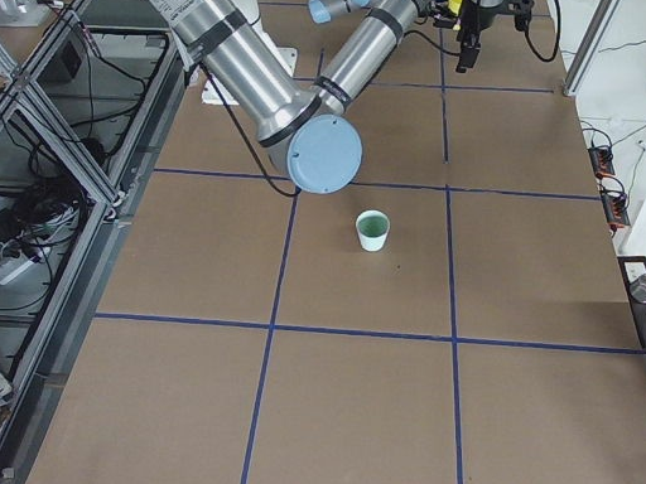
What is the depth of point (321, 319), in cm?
103.4
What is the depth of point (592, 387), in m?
0.953
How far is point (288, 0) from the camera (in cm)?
173.0
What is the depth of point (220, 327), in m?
1.023
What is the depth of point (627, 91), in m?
1.616
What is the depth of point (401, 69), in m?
1.516
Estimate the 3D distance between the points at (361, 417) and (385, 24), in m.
0.754
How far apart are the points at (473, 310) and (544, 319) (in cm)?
15.5
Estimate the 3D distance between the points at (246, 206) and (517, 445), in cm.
81.3
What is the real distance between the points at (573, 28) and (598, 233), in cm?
101.6
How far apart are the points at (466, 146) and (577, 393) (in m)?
0.679
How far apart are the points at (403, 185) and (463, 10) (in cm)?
47.5
